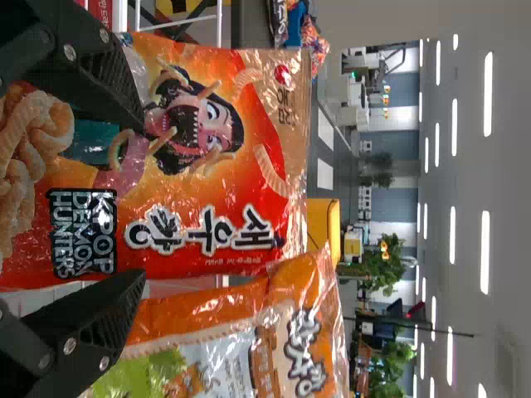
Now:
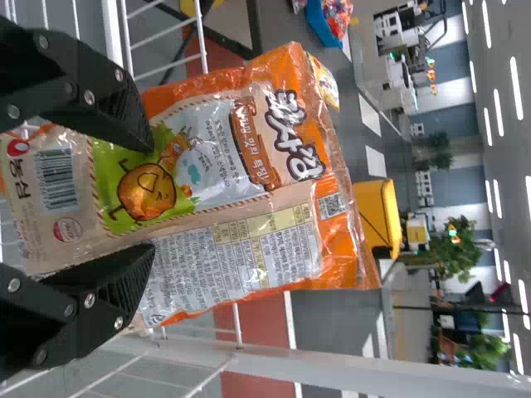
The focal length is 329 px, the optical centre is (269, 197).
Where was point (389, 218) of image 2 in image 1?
[331, 236]
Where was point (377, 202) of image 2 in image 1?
[322, 221]
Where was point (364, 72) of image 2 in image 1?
[326, 88]
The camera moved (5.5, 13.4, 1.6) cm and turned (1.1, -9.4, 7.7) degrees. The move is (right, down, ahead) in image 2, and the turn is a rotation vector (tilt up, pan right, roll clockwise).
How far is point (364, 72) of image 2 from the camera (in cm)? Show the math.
Same point in image 1: (326, 88)
Lens distortion: small
Corrected for the turn = (326, 88) rotated by (-1.1, 9.4, -7.7) degrees = (367, 80)
Shift in y = 80 - 72 = 8 px, too small to triangulate
Depth by eye: about 569.5 cm
